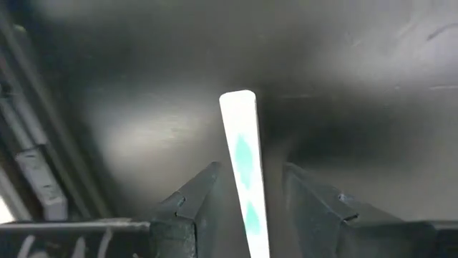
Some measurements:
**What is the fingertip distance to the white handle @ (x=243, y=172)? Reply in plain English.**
Right now, the white handle @ (x=243, y=172) is 6 mm from the gripper tips.

